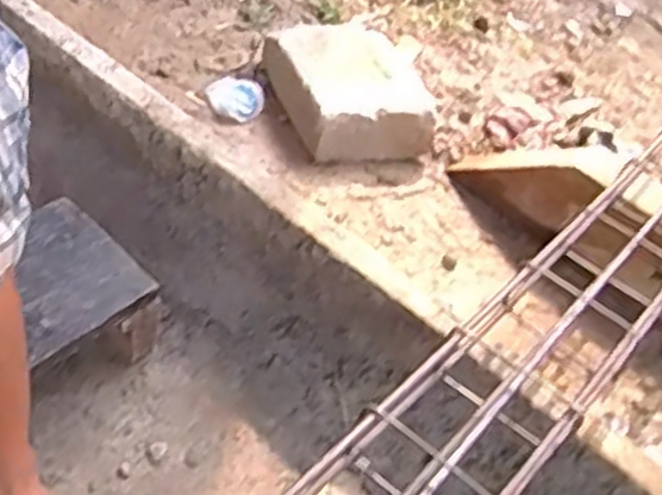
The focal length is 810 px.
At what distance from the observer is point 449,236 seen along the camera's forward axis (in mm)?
1254

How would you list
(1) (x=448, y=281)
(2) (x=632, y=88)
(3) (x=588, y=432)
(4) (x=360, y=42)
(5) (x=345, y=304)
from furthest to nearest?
(2) (x=632, y=88) → (4) (x=360, y=42) → (1) (x=448, y=281) → (5) (x=345, y=304) → (3) (x=588, y=432)

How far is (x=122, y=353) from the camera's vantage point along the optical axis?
3.450 feet

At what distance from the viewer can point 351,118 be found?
126.6 centimetres

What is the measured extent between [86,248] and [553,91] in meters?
0.943

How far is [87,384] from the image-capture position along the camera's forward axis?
41.53 inches

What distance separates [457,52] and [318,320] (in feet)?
2.425

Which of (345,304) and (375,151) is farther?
(375,151)

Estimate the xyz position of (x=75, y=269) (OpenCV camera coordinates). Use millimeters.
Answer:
(-314, 27, 968)

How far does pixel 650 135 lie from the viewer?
1.501 meters

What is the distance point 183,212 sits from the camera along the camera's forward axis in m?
1.123

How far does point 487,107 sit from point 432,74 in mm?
127

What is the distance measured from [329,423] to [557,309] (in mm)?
361

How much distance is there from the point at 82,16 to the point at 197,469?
2.853 ft

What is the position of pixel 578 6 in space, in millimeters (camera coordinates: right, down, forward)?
(506, -502, 1762)

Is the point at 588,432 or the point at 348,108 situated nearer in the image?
the point at 588,432

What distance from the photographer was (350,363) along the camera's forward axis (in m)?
1.031

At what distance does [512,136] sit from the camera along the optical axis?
141.3cm

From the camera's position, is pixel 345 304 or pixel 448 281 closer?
pixel 345 304

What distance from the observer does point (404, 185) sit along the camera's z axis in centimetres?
130.1

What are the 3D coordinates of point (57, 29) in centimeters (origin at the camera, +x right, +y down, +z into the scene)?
(-40.3, -32.3, 115.4)

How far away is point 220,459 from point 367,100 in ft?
1.950

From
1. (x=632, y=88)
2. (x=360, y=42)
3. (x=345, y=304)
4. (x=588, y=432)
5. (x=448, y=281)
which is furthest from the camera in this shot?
(x=632, y=88)
